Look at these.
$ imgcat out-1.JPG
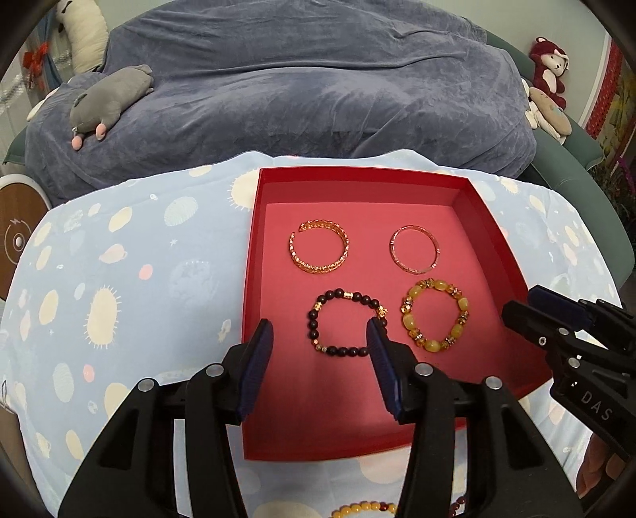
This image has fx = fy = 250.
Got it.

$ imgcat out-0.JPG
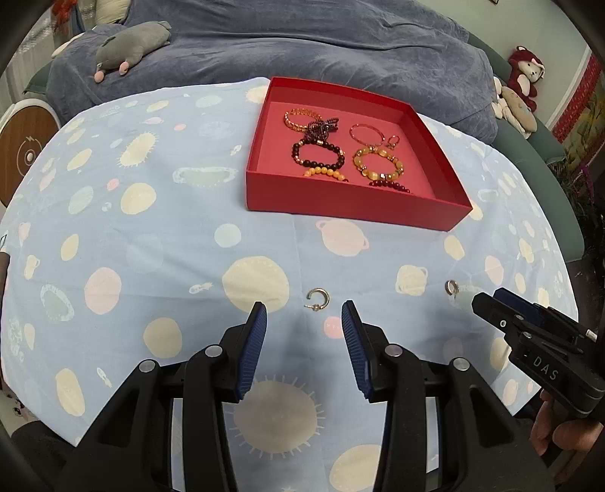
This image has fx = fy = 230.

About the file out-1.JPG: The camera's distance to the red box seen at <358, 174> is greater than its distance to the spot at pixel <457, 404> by 17.9 centimeters.
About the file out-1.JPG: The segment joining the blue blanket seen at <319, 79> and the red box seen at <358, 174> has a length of 65.5 centimeters.
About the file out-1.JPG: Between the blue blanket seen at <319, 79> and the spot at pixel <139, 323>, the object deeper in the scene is the blue blanket seen at <319, 79>.
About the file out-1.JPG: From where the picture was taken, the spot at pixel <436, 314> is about 20.1 centimeters away.
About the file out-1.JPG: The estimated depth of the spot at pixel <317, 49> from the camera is 73.5 centimeters.
